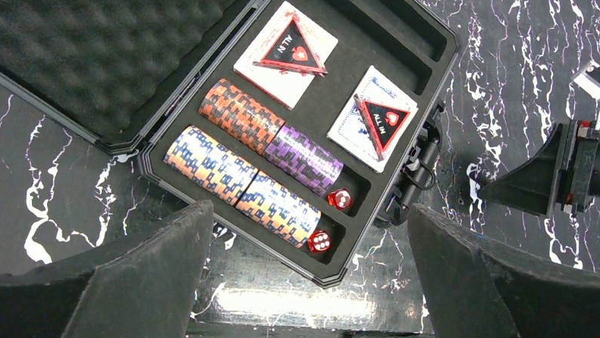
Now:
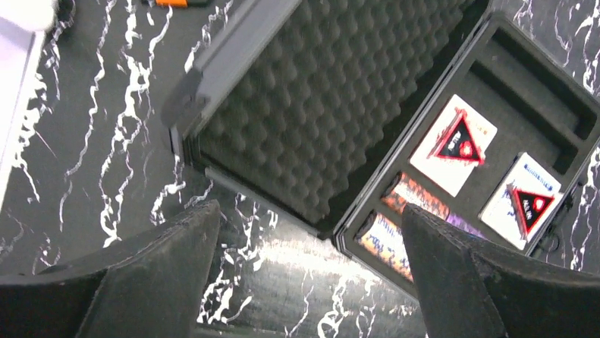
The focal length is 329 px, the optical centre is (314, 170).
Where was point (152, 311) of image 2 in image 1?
on the gripper
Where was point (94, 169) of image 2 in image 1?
[18, 137]
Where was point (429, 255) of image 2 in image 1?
on the gripper
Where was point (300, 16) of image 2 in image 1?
out of view
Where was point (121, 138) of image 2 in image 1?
hidden
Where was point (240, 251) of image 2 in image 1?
hidden
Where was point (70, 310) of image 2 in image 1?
on the gripper
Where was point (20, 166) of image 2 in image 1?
out of view
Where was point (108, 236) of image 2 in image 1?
[36, 219]
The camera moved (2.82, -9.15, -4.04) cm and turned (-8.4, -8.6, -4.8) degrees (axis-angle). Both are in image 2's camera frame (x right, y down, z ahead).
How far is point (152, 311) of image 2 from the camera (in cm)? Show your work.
Same point in image 1: it moves with the camera, so can't triangulate
Depth by eye: about 8.8 cm
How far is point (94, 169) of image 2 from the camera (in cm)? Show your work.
Same point in image 1: (18, 137)
Lens distortion: small
With the camera's turn undone = (18, 137) rotated by (8.4, 8.6, 4.8) degrees = (96, 73)
Parallax in y = 73 - 169 = -96 px
Pixels from centre = 73 - 170 = -97 px
Depth = (focal length * move down - pixels from centre * move ahead) / parallax = (329 * (-9.15) - (-97) * (-4.04)) / (-96) = (-3010.35 - 391.88) / (-96) = -3402.23 / (-96) = 35.4 cm
